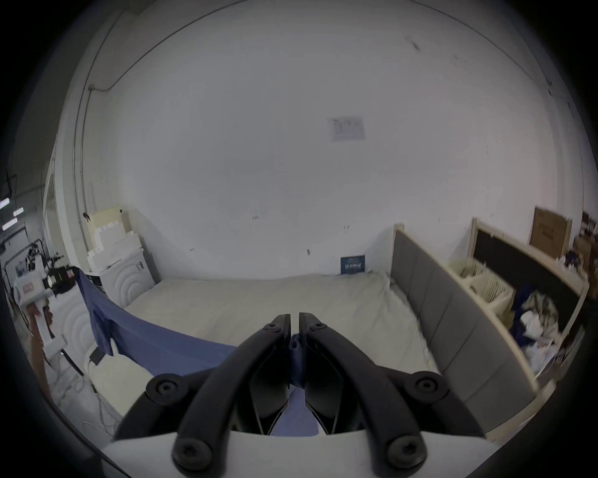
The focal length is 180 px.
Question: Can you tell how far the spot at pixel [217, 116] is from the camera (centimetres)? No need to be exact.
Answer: 96 cm

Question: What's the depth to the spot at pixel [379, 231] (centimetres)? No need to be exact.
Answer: 113 cm

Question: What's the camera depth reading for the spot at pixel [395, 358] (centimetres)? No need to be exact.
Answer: 52 cm

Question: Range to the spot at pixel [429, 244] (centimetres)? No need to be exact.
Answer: 112 cm

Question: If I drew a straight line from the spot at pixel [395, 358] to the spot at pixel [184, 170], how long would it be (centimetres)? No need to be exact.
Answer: 170 cm

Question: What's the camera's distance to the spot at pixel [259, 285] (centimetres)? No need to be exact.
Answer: 122 cm

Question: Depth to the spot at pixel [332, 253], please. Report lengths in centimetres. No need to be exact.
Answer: 122 cm

